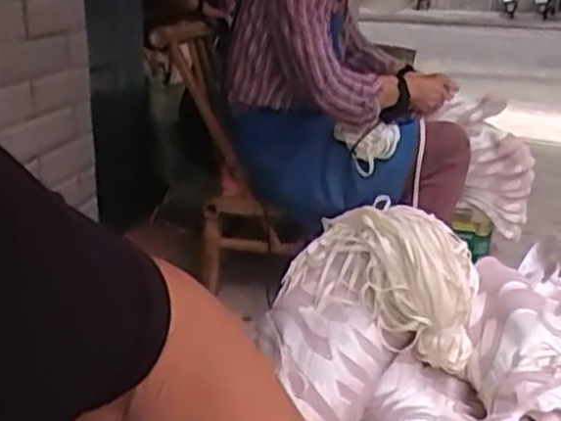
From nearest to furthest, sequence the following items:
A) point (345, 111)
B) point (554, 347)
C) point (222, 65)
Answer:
1. point (554, 347)
2. point (345, 111)
3. point (222, 65)

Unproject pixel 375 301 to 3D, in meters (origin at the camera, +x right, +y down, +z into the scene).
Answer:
(0.143, 0.136, 1.127)

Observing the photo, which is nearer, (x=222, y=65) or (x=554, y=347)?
(x=554, y=347)

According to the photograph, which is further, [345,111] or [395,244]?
[345,111]

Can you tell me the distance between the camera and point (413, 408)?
1.092 meters

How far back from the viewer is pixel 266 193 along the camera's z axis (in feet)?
5.245

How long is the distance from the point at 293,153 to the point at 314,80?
16.7 cm

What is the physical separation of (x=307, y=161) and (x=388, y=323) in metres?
0.451

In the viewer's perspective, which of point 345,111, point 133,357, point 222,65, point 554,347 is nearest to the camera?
point 133,357

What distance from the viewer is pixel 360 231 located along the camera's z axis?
1.146 m

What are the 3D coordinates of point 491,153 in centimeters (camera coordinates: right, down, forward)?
(43.5, -11.8, 153.6)

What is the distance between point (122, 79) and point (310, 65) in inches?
29.32

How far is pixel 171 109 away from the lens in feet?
6.244

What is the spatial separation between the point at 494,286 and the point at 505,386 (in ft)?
0.560

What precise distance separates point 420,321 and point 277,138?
1.746 ft

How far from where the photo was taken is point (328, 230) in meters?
1.176

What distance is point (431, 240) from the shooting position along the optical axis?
1135mm

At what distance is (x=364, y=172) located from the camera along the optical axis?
57.46 inches

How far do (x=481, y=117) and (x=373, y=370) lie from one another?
68.0cm

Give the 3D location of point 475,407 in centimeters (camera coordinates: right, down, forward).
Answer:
(30.4, 30.8, 116.6)

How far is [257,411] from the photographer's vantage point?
31.1cm

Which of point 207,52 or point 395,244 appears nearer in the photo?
point 395,244

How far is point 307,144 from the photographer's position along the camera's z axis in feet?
4.843
